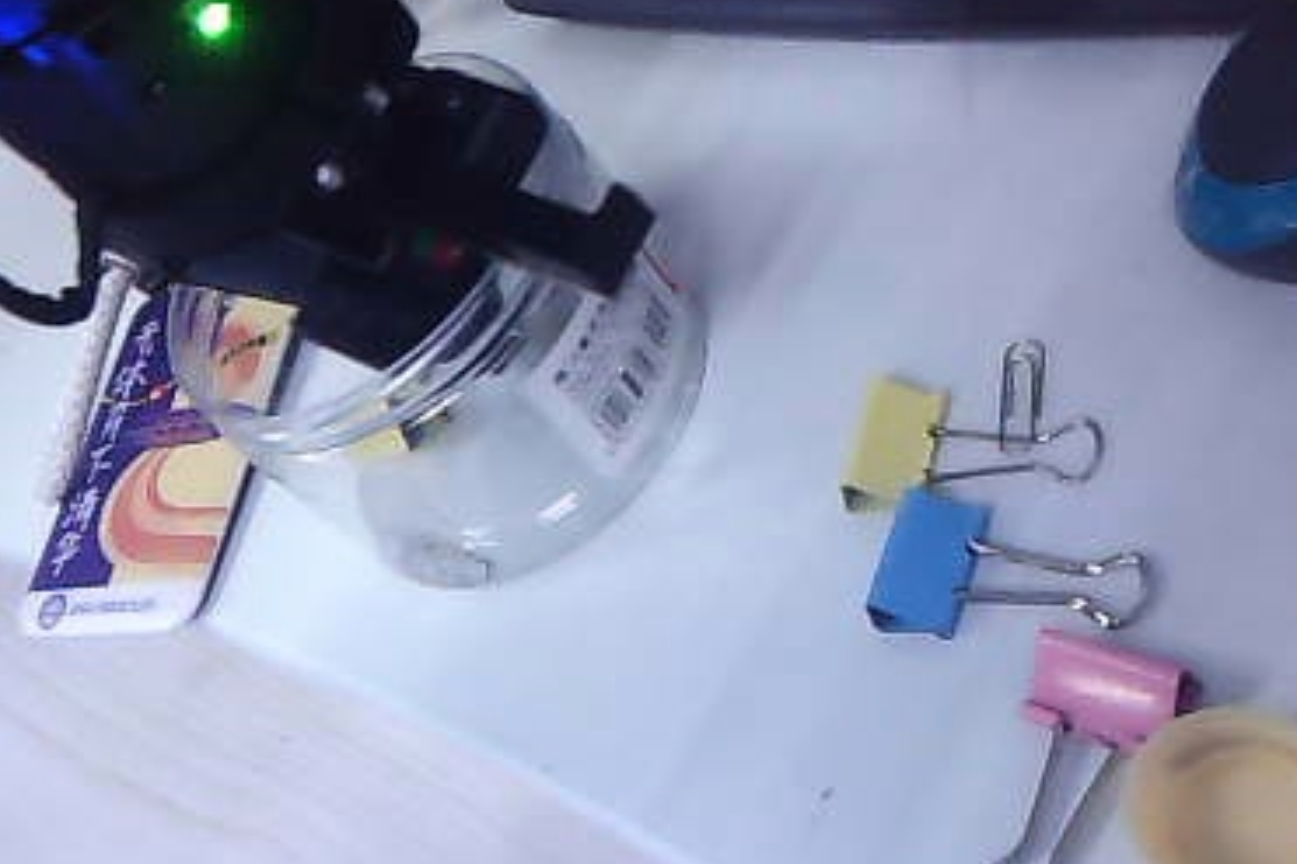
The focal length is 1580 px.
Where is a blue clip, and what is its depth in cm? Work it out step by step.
Pixel: (938, 543)
Edges: (881, 552), (1118, 626)
Size in pixels = sqrt((1118 - 881)**2 + (626 - 552)**2) = 248 px
Physical size ~ 4.4 cm
Depth = focal length * physical size / size in pixels = 1580 * 4.4 / 248 = 28.0 cm
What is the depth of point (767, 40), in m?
0.405
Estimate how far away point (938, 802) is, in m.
0.277
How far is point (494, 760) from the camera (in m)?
0.335
